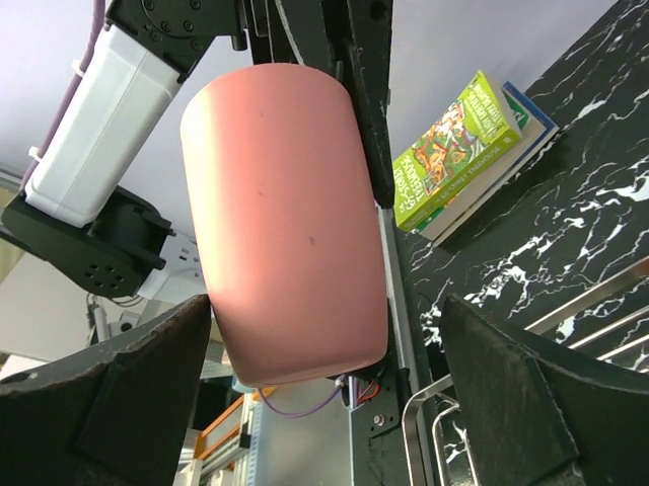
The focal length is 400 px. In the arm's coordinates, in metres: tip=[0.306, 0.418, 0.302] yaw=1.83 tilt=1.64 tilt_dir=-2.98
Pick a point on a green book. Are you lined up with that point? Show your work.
Green book: at (456, 152)
Where the gripper would land if lowered vertically: (323, 298)
Gap right in the image ~ -0.021 m (measured parallel to the ground, though from here the point appears right of the landing spot)
Gap up in the image ~ 0.356 m
Image right, in the arm's axes = (cos(yaw), sin(yaw)) = (cos(1.83), sin(1.83)) = (-0.256, 0.967)
Image up, in the arm's axes = (-sin(yaw), cos(yaw)) = (-0.967, -0.256)
Move = gap right * image right + gap up * image up = -0.021 * (-0.256, 0.967) + 0.356 * (-0.967, -0.256) = (-0.339, -0.111) m
Goal = tip + move = (0.306, 0.418) + (-0.339, -0.111) = (-0.033, 0.307) m
Distance to move = sqrt((-0.339)**2 + (-0.111)**2) = 0.357 m
Lined up (within 0.02 m)? 0.357 >= 0.02, so no
